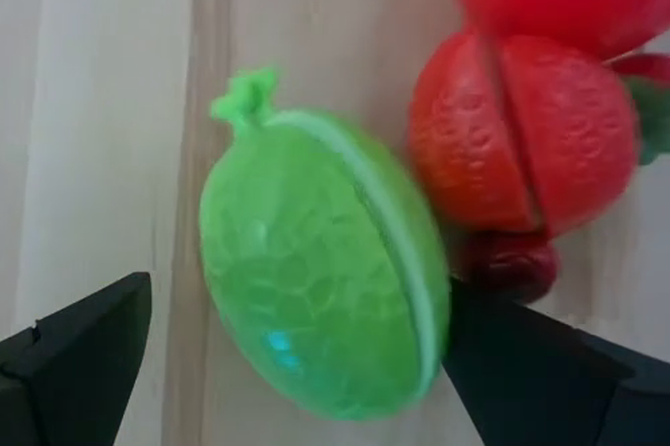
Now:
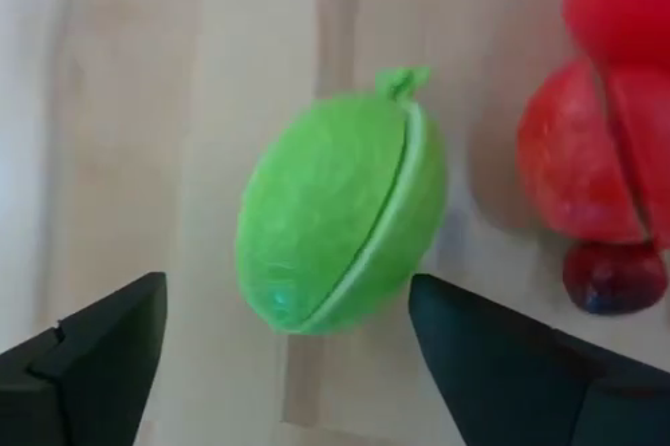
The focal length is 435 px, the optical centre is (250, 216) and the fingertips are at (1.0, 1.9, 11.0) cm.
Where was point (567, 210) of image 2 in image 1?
[461, 196]
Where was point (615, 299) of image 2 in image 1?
[515, 291]
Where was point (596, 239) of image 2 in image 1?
[491, 227]
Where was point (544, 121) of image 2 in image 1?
[435, 98]
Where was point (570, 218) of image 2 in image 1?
[464, 205]
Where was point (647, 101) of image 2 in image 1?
[537, 74]
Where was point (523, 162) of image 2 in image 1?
[415, 144]
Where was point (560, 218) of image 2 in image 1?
[455, 206]
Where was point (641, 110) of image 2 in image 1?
[531, 84]
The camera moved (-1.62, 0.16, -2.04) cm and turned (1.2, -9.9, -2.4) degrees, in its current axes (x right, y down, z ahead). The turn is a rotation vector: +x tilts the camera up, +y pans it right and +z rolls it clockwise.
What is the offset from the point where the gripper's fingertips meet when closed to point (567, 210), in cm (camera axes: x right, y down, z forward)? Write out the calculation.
In image 1: (461, 196)
Lens distortion: small
With the camera's turn undone = (461, 196) rotated by (-1.2, 9.9, 2.4) degrees = (564, 215)
Shift in y = 215 - 210 = 5 px, too small to triangulate
Depth by eye: about 10.7 cm
Right of the camera = (x - centre x) * depth / focal length = (567 - 250) * 10.7 / 435 = 7.8 cm
Down from the camera = (y - centre y) * depth / focal length = (210 - 216) * 10.7 / 435 = -0.1 cm
From the fingertips = (right, down, depth) - fingertips = (7.8, -0.1, 10.7) - (1.0, 1.9, 11.0) = (6.8, -2.0, -0.3) cm
If I closed now, would that point be between the fingertips? no
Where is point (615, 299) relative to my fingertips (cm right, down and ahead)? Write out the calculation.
In image 1: (515, 291)
Lens distortion: small
With the camera's turn undone = (515, 291) rotated by (-1.2, 9.9, 2.4) degrees = (629, 326)
Shift in y = 326 - 299 = 27 px
Pixels from centre = 326 - 216 = 110 px
Depth = (focal length * move down - pixels from centre * move ahead) / shift = (435 * 0.16 - 110 * (-2.04)) / 27 = (69.6 - (-224.4)) / 27 = 294 / 27 = 10.9 cm
Right of the camera: about 9.3 cm
Down from the camera: about 2.1 cm
From the fingertips = (right, down, depth) - fingertips = (9.3, 2.1, 10.9) - (1.0, 1.9, 11.0) = (8.3, 0.2, -0.1) cm
If I closed now, would that point be between the fingertips? no
